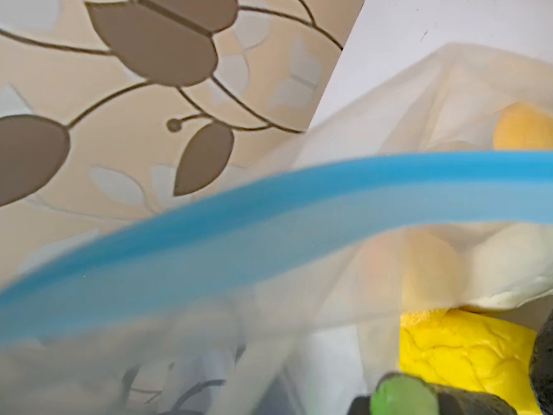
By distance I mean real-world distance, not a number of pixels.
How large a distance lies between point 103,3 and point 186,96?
122 millimetres

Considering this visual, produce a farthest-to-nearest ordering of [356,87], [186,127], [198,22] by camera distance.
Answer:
[186,127], [198,22], [356,87]

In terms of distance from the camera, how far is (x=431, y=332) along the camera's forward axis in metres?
0.233

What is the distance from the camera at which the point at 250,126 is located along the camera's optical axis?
62.5 cm

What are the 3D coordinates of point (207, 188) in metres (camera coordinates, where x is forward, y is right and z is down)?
(0.648, -0.086, -0.027)

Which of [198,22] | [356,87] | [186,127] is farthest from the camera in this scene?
[186,127]

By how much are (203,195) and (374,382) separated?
37.6cm

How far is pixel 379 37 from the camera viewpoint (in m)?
0.464

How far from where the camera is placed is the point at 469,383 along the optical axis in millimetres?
211

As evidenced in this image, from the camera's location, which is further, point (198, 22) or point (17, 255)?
point (17, 255)

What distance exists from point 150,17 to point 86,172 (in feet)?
0.626

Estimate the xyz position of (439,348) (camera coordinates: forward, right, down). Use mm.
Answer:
(225, 90, 74)

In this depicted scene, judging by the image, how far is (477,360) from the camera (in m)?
0.211

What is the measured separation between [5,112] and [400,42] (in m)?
0.424

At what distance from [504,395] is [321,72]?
50.2cm

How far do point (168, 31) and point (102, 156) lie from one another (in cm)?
16.3

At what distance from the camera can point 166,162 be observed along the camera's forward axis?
0.617 m

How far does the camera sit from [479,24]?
331 millimetres

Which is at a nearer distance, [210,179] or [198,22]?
[198,22]

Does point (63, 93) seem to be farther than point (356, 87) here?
Yes

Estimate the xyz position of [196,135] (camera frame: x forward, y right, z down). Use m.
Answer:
(0.611, -0.096, -0.091)

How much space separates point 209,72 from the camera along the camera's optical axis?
57.9 cm

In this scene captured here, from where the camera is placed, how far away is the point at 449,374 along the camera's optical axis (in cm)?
21.6
